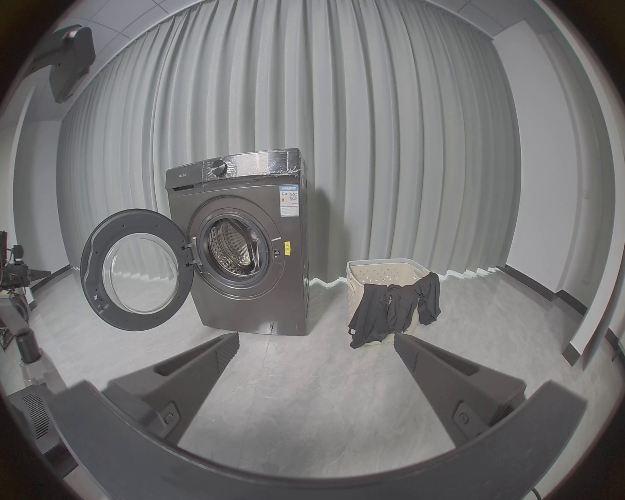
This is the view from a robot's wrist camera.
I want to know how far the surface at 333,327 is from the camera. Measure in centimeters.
~87.4 centimeters
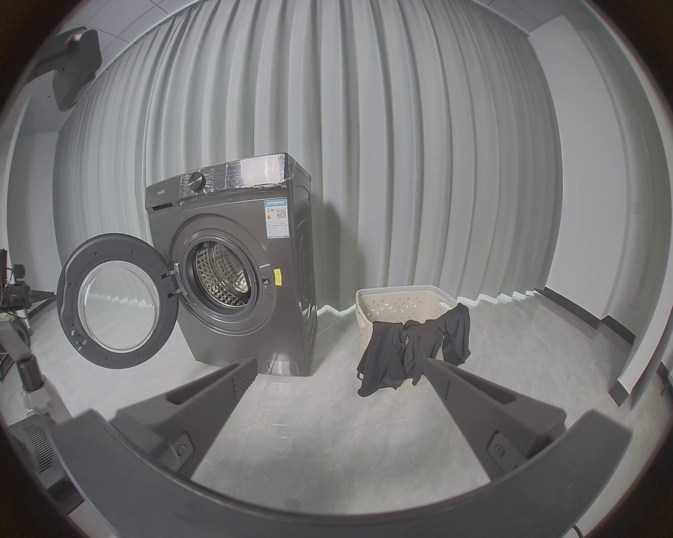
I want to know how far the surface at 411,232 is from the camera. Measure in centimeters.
~102.3 centimeters
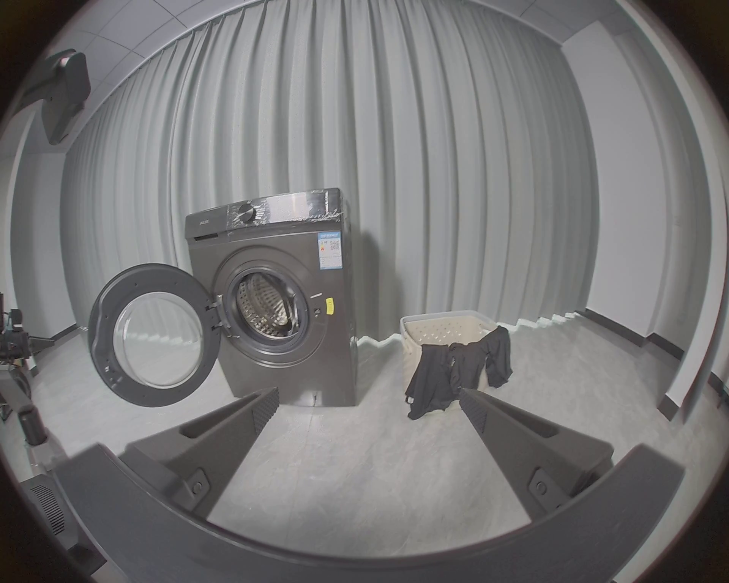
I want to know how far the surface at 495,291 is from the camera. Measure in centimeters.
~120.2 centimeters
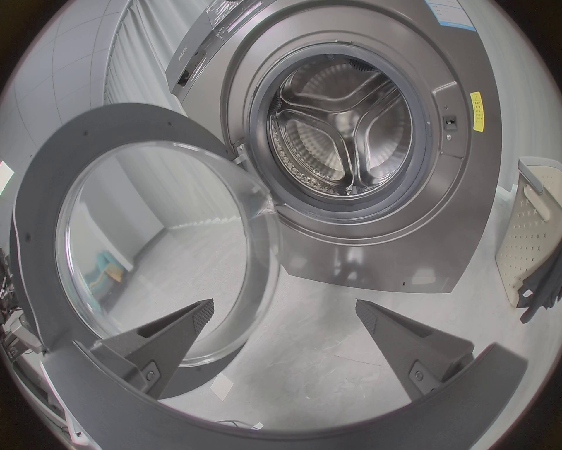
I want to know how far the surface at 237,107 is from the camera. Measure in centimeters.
~25.1 centimeters
